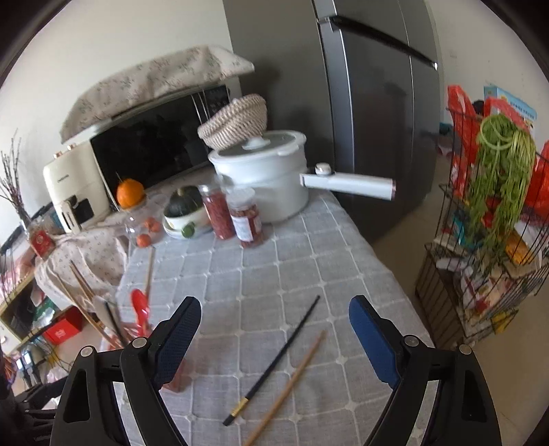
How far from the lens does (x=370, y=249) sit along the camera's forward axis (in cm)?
39.0

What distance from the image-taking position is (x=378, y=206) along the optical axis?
68.6 cm

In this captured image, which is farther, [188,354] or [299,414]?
[188,354]

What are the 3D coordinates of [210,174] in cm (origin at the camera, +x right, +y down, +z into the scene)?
(-21.8, -22.4, 65.4)

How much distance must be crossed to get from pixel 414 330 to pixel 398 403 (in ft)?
0.906

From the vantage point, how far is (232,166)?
40.6 cm

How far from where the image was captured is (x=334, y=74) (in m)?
0.389

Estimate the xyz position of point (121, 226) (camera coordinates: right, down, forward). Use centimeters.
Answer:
(-49.8, -4.7, 54.9)

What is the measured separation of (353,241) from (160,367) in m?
0.408

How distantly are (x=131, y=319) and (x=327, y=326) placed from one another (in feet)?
1.229

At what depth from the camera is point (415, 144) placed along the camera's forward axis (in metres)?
0.665

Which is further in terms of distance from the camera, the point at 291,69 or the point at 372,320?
the point at 291,69

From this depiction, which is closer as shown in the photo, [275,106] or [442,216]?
[275,106]

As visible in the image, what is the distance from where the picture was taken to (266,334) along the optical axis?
0.975 ft

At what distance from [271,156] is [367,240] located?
0.533m

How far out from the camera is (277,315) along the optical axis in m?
0.321

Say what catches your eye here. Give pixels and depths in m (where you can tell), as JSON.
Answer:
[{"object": "white pot", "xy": [268, 185], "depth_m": 0.427}, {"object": "microwave", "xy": [154, 144], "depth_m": 0.493}, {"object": "loose black chopstick", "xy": [275, 360], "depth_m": 0.260}, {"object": "loose wooden chopstick", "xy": [292, 381], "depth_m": 0.232}, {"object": "wire rack", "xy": [453, 249]}]

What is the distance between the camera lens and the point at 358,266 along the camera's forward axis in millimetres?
363
